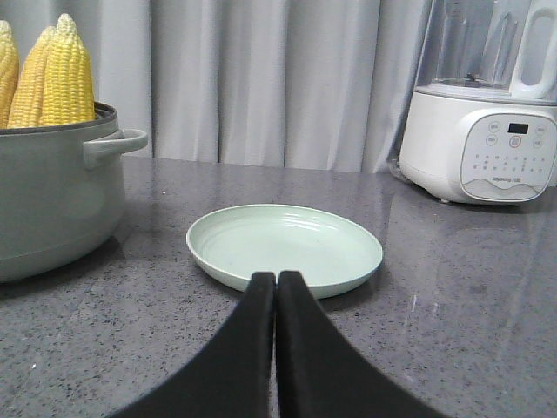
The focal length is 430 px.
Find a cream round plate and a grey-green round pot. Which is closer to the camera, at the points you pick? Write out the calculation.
Cream round plate: pixel (238, 241), depth ≈ 47.2 cm
Grey-green round pot: pixel (63, 196), depth ≈ 35.6 cm
Comparison: 35.6 < 47.2
Closer to the camera: grey-green round pot
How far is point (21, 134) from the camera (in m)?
0.32
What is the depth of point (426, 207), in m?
0.67
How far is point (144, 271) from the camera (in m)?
0.41
